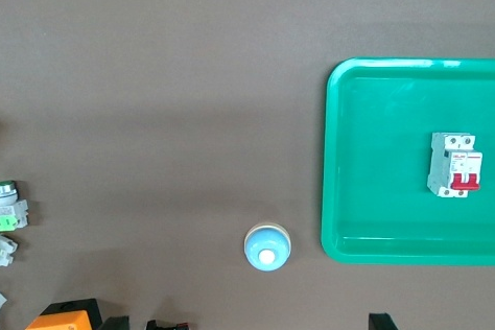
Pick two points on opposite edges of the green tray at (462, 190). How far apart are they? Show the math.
Physical span ≈ 26.4 cm
Edges: (461, 265), (464, 60)
Apparent span = √((464 - 461)² + (265 - 60)²) = 205 px
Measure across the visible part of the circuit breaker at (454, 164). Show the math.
Physical span ≈ 6.1 cm
Edges: (431, 163), (481, 167)
Apparent span = √((481 - 431)² + (167 - 163)²) = 50 px
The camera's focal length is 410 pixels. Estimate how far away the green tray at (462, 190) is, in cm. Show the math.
Distance from the camera = focal length · physical span / apparent span = 410 · 26.4 / 205 = 52.8 cm
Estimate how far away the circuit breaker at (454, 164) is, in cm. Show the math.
Distance from the camera = focal length · physical span / apparent span = 410 · 6.1 / 50 = 50.0 cm
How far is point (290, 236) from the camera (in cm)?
56.0
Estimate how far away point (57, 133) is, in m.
0.529
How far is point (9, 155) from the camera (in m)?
0.538
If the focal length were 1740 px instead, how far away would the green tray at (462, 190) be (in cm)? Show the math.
Distance from the camera = focal length · physical span / apparent span = 1740 · 26.4 / 205 = 224.1 cm
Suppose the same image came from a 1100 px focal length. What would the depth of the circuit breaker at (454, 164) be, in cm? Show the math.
Distance from the camera = focal length · physical span / apparent span = 1100 · 6.1 / 50 = 134.2 cm
